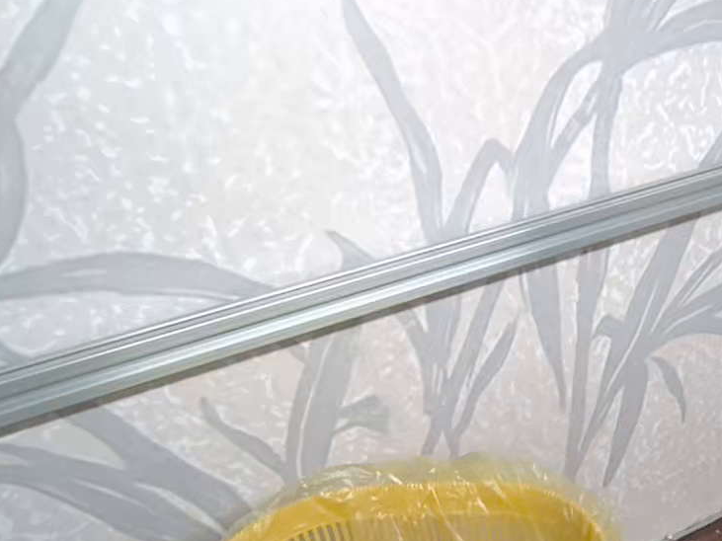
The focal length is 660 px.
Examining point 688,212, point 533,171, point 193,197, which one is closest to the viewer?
point 193,197

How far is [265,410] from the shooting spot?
1.911 ft

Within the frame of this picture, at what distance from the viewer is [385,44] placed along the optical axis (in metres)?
0.54

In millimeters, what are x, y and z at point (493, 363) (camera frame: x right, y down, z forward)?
(127, 83, 617)

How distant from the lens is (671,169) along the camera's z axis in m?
0.60

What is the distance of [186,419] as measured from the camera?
571 mm

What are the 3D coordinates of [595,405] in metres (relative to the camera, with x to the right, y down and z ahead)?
(0.244, 0.131, 0.654)

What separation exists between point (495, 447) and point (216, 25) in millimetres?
408

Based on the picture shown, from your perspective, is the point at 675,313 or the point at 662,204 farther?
the point at 675,313

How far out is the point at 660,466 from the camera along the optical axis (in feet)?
2.26

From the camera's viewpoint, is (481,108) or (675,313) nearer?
(481,108)

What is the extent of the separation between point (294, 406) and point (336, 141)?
207mm

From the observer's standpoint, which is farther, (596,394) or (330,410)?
(596,394)

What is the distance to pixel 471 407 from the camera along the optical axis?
62.4 cm

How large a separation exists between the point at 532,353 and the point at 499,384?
43mm

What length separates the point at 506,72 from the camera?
55.5 cm

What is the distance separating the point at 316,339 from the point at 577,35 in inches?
12.77

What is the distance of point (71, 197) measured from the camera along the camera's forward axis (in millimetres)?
521

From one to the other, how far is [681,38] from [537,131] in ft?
0.53

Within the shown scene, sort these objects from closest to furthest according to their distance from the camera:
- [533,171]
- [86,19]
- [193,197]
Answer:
[86,19], [193,197], [533,171]

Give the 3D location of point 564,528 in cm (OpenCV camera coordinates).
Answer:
(11.8, 14.1, 36.1)

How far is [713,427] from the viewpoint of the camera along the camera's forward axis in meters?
0.69

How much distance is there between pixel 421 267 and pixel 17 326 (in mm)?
280
